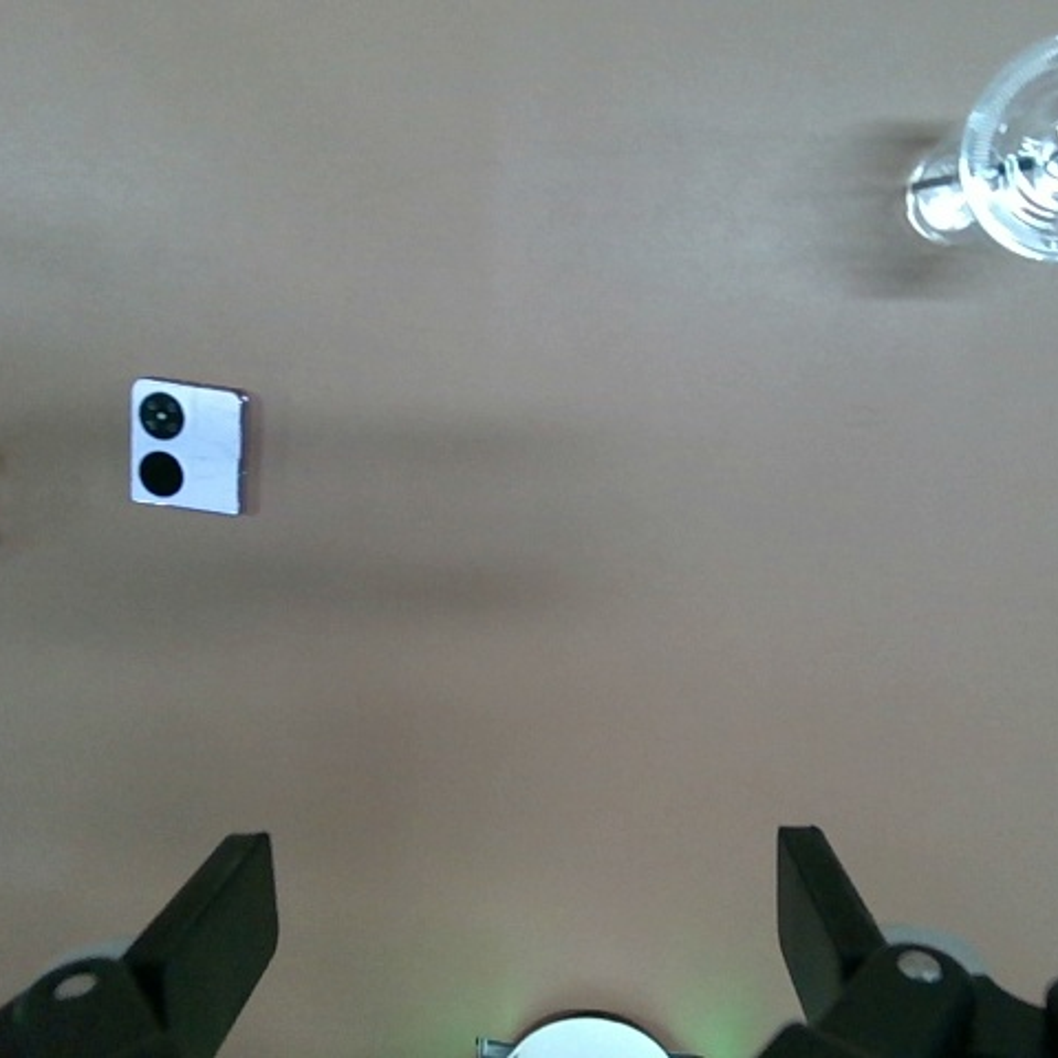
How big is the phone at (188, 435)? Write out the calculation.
Actual size ≈ 8.4 cm
Opposite edges: (187, 507), (190, 383)
Size in pixels = sqrt((190 - 187)^2 + (507 - 383)^2) = 124 px
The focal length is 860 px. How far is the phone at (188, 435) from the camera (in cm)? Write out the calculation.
Depth = focal length * actual size / size in pixels = 860 * 8.4 / 124 = 58.3 cm
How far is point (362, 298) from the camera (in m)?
0.554
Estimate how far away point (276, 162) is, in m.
0.536
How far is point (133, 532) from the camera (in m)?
0.602
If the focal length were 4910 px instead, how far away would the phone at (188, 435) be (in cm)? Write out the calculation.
Depth = focal length * actual size / size in pixels = 4910 * 8.4 / 124 = 332.6 cm
